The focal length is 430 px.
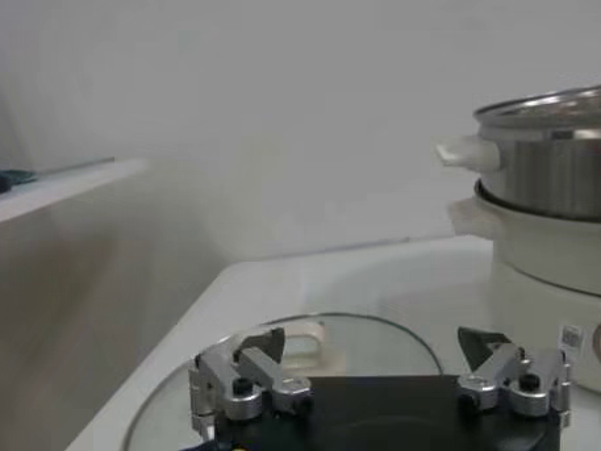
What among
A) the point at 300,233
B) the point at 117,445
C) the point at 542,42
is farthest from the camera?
the point at 300,233

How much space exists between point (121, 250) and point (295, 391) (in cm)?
74.0

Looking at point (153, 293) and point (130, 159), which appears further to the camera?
point (153, 293)

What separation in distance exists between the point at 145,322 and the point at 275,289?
0.360 m

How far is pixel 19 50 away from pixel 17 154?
0.561 ft

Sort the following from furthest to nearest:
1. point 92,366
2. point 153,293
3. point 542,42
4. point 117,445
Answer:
point 92,366 > point 153,293 > point 542,42 > point 117,445

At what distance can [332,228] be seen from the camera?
745 mm

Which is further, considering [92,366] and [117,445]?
[92,366]

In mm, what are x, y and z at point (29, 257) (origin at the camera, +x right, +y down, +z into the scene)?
(-502, 60, 864)

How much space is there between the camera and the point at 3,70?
2.499ft

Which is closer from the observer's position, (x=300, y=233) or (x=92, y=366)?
(x=300, y=233)

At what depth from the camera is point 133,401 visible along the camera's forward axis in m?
0.442

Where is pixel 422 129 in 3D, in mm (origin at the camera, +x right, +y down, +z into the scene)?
(195, -152, 670)

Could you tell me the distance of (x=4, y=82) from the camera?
76.8cm

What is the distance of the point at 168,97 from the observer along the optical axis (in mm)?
727

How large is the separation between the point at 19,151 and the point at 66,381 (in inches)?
18.64

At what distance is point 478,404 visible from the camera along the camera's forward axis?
0.147 meters

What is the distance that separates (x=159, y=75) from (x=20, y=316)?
56.4 centimetres

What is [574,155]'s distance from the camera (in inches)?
10.37

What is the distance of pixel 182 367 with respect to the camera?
0.483 m

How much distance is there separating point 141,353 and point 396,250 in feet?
1.812

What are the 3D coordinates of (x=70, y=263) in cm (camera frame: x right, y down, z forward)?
(-42.5, 7.2, 85.3)

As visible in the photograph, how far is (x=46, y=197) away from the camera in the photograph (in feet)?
1.537
